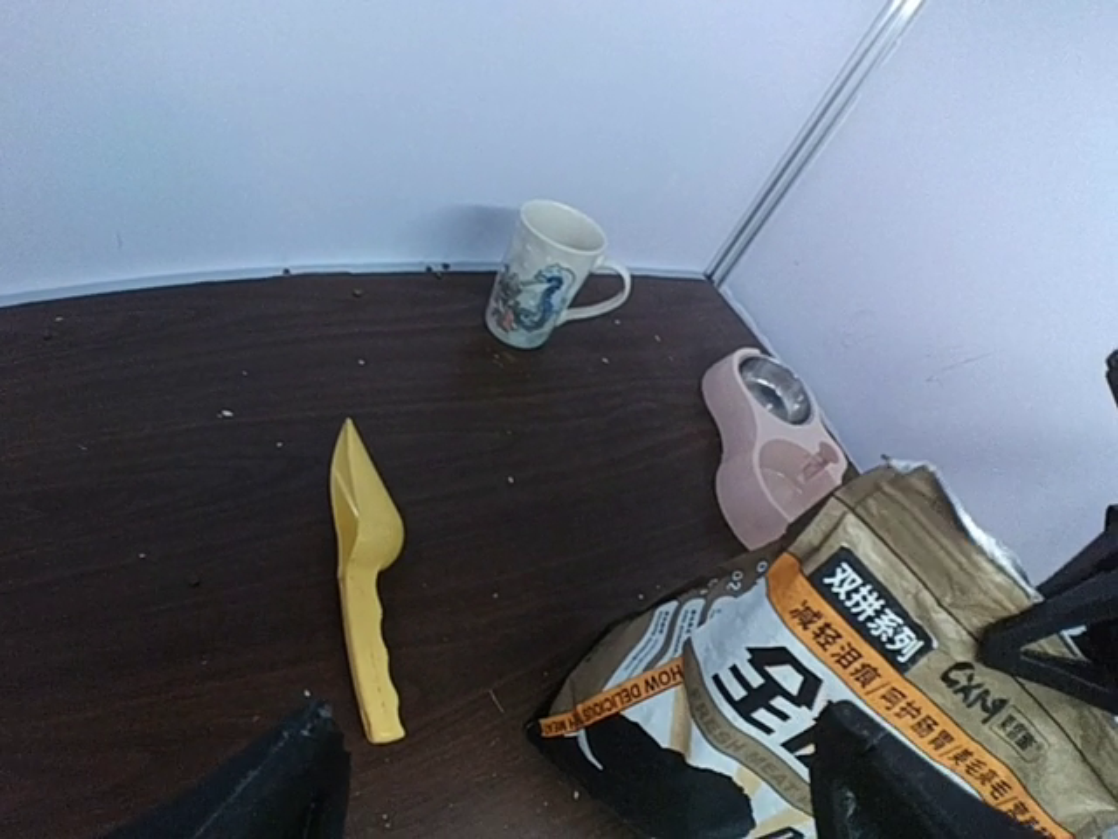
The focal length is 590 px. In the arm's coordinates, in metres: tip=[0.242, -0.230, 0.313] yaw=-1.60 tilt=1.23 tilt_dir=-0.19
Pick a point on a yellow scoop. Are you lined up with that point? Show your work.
Yellow scoop: at (367, 516)
Spot straight below the gripper: (384, 833)
Offset right in the picture ≈ -0.050 m
Offset up in the picture ≈ 0.191 m
Picture right, in the arm's axes = (cos(yaw), sin(yaw)) = (cos(-1.60), sin(-1.60)) = (-0.029, -1.000)
Picture up, in the arm's axes = (-sin(yaw), cos(yaw)) = (1.000, -0.029)
Move = offset right × picture right + offset up × picture up = -0.050 × (-0.029, -1.000) + 0.191 × (1.000, -0.029) = (0.192, 0.044) m
Target = tip + move = (0.242, -0.230) + (0.192, 0.044) = (0.434, -0.186) m
Distance to move = √(0.192² + 0.044²) = 0.197 m
Lined up (within 0.02 m)? 0.197 ≥ 0.02, so no
